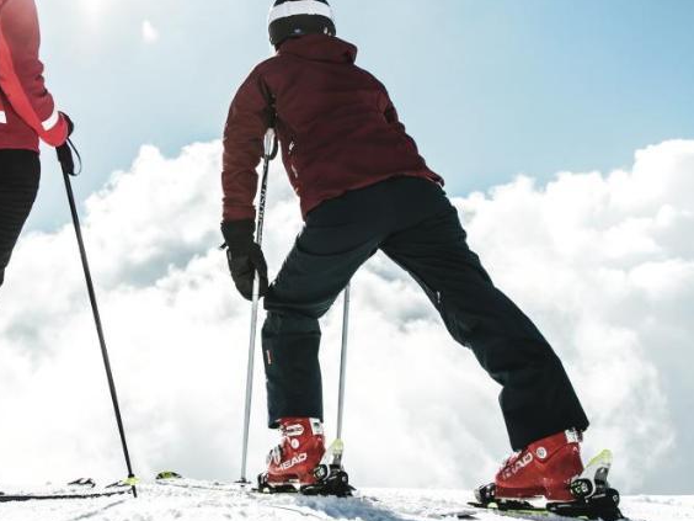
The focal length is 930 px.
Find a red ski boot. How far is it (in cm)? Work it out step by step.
Pixel: (554, 479)
Edge pixels: (480, 487), (608, 483)
Apparent size = √((608 − 480)² + (487 − 483)²) = 128 px
Actual size ≈ 35.3 cm
Distance from the camera = focal length × actual size ÷ apparent size = 930 × 35.3 ÷ 128 = 256.5 cm
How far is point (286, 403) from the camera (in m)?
3.019
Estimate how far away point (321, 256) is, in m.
2.922
